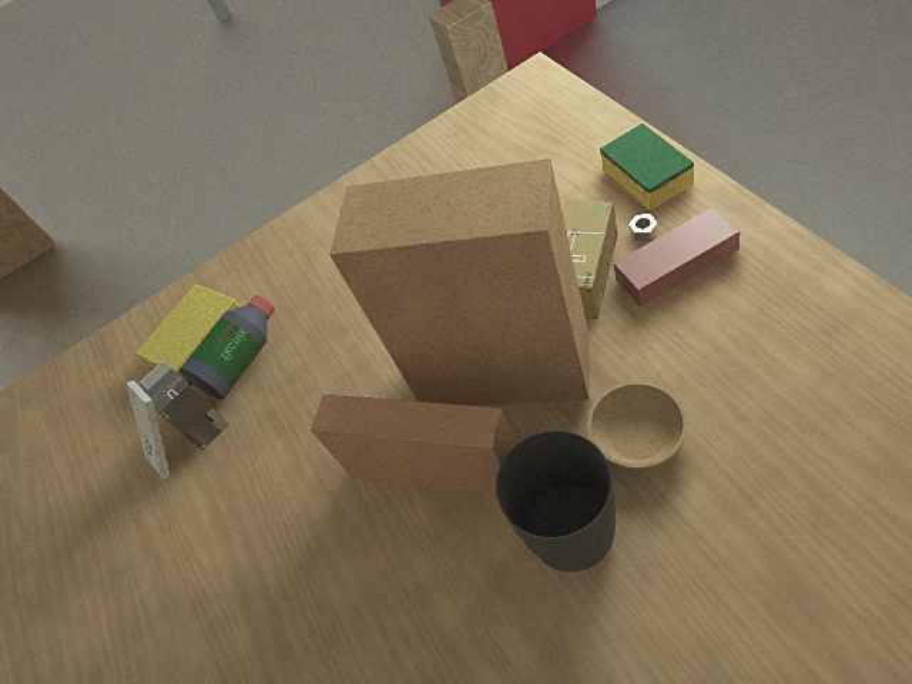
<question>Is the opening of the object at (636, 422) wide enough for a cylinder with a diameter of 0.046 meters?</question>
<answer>yes</answer>
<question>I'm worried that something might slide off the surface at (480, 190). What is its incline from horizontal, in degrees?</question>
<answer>0°</answer>
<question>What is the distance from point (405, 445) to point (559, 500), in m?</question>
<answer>0.148 meters</answer>
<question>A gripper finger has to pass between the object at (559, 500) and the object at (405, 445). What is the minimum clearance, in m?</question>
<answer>0.012 meters</answer>
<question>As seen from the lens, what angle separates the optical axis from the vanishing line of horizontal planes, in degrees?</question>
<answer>52°</answer>
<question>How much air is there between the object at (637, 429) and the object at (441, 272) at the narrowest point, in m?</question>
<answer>0.017 meters</answer>
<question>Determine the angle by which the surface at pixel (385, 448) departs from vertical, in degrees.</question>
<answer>0°</answer>
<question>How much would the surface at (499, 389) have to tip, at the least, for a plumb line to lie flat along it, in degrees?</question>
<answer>0°</answer>
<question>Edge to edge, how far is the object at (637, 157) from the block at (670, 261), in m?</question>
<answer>0.059 meters</answer>
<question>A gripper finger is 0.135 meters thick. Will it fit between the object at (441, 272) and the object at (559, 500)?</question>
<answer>no</answer>
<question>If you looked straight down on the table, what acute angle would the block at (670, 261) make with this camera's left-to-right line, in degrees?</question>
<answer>26°</answer>
